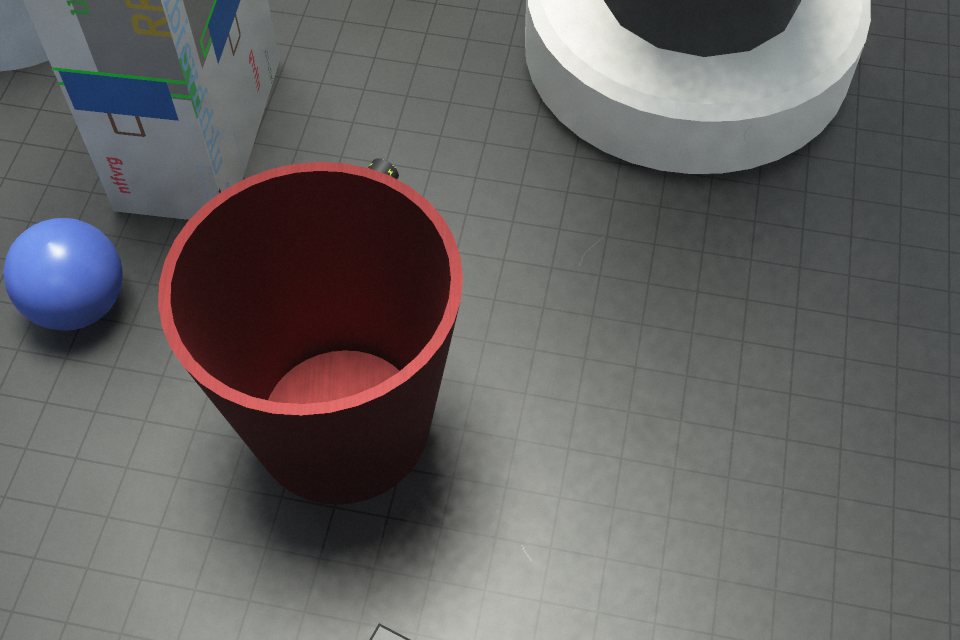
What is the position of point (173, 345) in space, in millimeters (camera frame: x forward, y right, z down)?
(294, -74, 6)

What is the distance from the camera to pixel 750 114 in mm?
394

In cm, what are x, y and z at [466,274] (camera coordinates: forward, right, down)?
(40.0, -0.4, -1.5)

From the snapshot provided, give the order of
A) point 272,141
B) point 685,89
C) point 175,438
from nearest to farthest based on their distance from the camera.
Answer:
1. point 175,438
2. point 685,89
3. point 272,141

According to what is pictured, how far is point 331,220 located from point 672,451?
0.123 meters

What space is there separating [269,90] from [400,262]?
134 mm

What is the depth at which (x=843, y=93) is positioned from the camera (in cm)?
42.1

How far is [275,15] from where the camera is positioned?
0.463m

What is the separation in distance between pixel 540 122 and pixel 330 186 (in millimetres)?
129

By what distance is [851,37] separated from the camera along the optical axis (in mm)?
408

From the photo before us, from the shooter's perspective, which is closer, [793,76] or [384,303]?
[384,303]

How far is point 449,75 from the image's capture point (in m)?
0.447

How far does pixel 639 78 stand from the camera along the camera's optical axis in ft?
1.307

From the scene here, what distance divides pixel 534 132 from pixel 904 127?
13.2 cm

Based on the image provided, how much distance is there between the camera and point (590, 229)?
1.343 feet

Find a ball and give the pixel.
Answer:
[63,274]

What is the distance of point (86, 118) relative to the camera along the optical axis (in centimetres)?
37.2

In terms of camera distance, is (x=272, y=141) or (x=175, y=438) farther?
(x=272, y=141)
